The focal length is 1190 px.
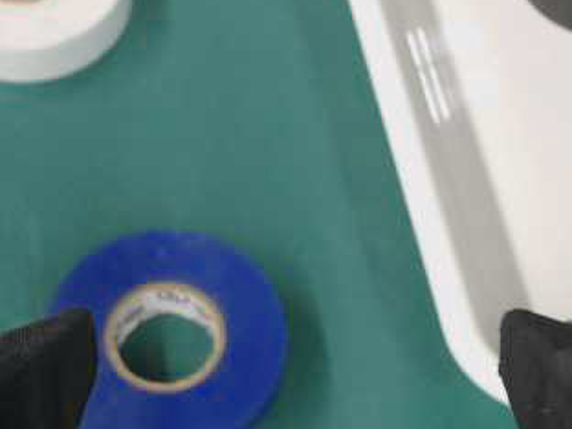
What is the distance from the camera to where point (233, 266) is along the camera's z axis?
38.0cm

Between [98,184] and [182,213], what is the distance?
31 mm

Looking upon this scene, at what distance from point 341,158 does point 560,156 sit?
0.08 meters

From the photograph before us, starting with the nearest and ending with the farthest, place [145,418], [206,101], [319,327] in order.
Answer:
1. [145,418]
2. [319,327]
3. [206,101]

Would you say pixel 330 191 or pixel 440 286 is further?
pixel 330 191

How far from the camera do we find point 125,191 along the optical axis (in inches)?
16.19

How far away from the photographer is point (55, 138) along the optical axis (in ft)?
1.38

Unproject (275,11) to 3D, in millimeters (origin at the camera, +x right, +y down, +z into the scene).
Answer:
(-4, -76, 452)

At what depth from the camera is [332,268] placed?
0.40m

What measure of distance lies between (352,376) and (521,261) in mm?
72

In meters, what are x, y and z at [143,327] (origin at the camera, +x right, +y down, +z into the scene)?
(-0.046, 0.037, 0.385)

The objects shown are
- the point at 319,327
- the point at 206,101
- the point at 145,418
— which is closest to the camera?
the point at 145,418

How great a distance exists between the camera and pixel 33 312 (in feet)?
1.27

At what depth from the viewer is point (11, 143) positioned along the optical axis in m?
0.42

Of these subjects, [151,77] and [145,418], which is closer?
[145,418]

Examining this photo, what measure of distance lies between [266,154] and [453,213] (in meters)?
0.07

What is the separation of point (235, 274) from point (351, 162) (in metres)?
0.07

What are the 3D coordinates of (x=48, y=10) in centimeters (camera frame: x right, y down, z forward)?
(-8.3, -7.1, 42.5)

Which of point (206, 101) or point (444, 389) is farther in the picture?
point (206, 101)

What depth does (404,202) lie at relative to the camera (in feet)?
1.36

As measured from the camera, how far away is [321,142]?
1.393 feet

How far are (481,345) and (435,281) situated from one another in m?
0.03

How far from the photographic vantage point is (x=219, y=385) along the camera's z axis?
36.1cm
